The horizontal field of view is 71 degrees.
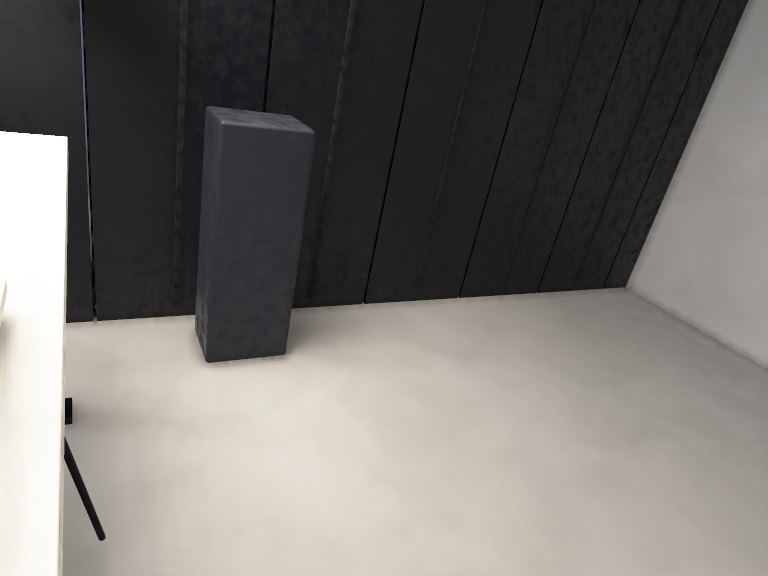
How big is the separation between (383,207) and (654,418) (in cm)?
132.9

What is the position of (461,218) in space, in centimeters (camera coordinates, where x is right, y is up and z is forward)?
(35.1, 31.5, 242.8)

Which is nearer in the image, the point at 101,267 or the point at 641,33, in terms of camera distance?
the point at 101,267

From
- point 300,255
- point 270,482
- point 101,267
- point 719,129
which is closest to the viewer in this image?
point 270,482

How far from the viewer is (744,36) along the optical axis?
103.60 inches

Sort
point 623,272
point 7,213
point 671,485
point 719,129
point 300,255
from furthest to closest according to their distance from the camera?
point 623,272 > point 719,129 > point 300,255 > point 671,485 > point 7,213

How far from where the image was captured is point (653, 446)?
6.105ft

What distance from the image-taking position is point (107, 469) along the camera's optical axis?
133.3cm

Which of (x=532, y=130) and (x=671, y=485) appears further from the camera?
(x=532, y=130)

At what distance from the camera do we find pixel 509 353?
2255mm

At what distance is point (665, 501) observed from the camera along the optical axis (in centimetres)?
162.1

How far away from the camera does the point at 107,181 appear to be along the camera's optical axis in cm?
169.7

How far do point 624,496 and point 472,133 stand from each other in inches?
57.64

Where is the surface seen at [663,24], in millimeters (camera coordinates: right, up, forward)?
(1272, 1199, 2436)

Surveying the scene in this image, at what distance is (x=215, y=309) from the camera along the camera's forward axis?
1.71m

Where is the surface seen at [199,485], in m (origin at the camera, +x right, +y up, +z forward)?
(-0.463, -0.495, 1.343)

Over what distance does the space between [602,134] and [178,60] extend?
1932 millimetres

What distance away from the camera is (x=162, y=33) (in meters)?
1.58

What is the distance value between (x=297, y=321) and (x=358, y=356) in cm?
31.5

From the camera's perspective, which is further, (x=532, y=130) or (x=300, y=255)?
(x=532, y=130)

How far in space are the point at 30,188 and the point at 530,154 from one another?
2.03 metres

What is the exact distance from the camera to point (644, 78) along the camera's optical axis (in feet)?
8.33

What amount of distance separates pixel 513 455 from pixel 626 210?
5.991 ft
